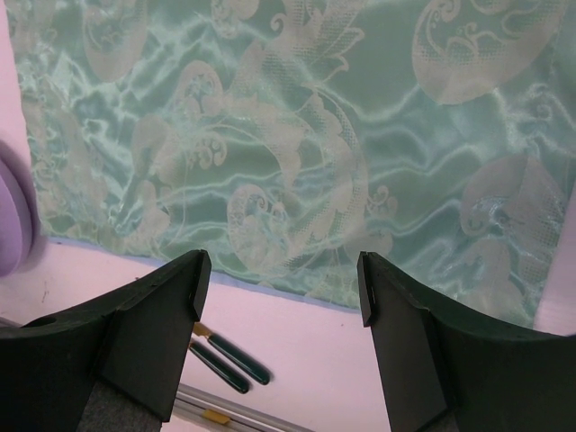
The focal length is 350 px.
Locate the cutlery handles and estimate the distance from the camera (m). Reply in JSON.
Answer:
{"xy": [238, 358], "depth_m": 0.383}

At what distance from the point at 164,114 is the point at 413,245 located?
0.259 metres

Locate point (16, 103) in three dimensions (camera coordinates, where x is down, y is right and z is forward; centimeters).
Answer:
(-13.2, -33.4, 41.7)

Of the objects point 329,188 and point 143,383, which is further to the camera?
point 329,188

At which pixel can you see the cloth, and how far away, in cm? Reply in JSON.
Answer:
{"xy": [297, 135], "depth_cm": 29.5}

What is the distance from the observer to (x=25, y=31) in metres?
0.382

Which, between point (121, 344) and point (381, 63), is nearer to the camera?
point (121, 344)

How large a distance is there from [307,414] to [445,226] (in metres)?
0.251

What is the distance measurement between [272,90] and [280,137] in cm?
3.9

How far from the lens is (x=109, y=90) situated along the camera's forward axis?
360mm

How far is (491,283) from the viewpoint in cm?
26.8

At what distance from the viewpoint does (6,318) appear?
21.68 inches

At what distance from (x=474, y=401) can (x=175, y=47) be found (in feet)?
1.135

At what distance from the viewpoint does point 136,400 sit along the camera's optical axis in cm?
8.9

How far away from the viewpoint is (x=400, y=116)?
0.863 ft

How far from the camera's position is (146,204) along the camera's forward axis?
0.370 meters

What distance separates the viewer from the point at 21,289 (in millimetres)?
516

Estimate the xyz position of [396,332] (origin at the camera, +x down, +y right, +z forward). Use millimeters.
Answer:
(34, 29, 100)

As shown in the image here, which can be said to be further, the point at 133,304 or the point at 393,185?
the point at 393,185
